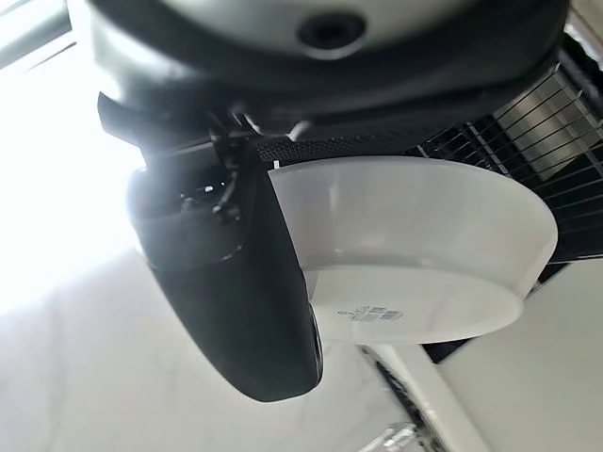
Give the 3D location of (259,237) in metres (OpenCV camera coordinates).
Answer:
(-0.009, 0.001, 0.065)

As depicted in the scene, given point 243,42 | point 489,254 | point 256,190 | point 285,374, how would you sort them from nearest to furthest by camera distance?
point 243,42, point 256,190, point 285,374, point 489,254

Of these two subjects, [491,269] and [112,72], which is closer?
[112,72]

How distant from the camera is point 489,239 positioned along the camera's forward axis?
4.60 inches

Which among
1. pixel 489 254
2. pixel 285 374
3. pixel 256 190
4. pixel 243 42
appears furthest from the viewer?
pixel 489 254

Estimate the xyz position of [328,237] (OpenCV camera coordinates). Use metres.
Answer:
(0.011, 0.001, 0.113)

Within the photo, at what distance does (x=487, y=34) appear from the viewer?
1.64 inches

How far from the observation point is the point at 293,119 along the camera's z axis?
0.052 m

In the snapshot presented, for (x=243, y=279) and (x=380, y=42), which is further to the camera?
(x=243, y=279)

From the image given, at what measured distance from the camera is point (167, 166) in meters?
0.057

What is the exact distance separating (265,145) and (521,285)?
0.131 metres

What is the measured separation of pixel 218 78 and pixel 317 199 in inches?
2.68

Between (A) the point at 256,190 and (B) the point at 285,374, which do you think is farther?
(B) the point at 285,374

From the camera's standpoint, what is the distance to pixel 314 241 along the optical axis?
0.114 meters

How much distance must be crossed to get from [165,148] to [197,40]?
21mm

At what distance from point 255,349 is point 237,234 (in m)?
0.037

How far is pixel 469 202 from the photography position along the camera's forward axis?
0.111 m

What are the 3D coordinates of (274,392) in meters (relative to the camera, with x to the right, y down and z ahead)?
(-0.008, 0.050, 0.091)

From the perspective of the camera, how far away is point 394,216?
109 millimetres

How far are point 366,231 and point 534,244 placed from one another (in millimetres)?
80

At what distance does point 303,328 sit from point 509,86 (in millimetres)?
73

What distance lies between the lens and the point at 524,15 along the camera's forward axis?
1.61 inches

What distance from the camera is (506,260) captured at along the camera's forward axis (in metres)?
0.122
